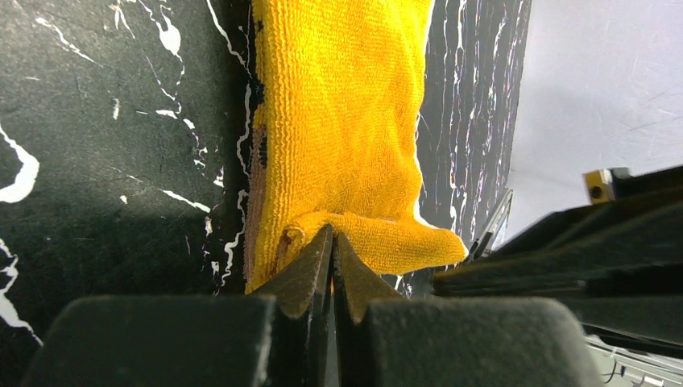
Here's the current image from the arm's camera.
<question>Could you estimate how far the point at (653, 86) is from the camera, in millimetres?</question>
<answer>550 mm</answer>
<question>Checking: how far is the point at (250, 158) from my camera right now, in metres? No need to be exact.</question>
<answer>0.12 m</answer>
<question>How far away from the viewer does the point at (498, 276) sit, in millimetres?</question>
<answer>121 mm</answer>
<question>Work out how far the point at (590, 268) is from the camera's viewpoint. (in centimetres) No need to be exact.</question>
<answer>11 cm</answer>
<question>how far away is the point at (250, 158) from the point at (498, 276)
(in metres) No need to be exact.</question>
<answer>0.10 m</answer>
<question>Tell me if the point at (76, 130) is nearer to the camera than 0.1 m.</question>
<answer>yes</answer>
